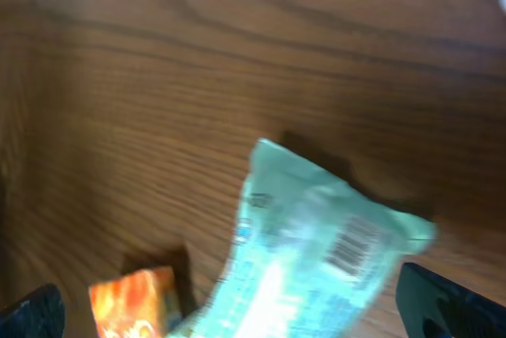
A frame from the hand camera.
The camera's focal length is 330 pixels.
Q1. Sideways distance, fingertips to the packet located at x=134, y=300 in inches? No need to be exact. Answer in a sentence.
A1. In the left-right direction, the packet located at x=134, y=300 is displaced from the claw by 2 inches to the left.

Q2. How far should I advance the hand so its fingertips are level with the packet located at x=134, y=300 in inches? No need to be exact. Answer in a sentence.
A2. Counting only the direction the gripper points, the packet located at x=134, y=300 is ahead of the jaw tips by 3 inches.

